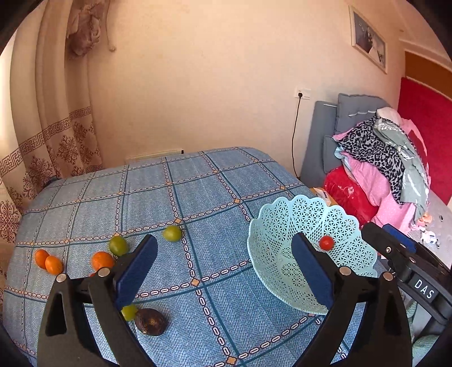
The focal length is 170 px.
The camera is 25 centimeters above the table.
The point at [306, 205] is 4 centimeters above the table.
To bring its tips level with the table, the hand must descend 14 centimeters.
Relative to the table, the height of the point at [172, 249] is 0 centimeters.
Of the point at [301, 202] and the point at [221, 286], the point at [221, 286] is lower.
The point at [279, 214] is 4 centimeters above the table.
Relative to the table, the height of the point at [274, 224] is 3 centimeters.
